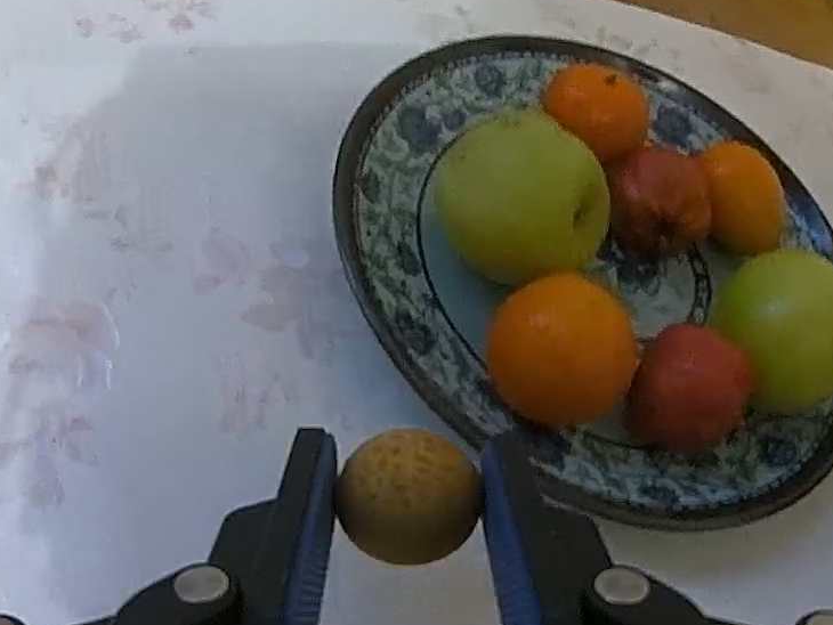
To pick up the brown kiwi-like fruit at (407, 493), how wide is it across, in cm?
2.3 cm

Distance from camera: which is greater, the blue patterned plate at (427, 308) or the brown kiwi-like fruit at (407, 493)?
the blue patterned plate

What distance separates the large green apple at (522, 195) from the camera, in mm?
162 mm

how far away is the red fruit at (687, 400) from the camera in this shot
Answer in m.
0.151 m

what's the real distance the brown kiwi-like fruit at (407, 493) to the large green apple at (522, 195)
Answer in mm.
81 mm

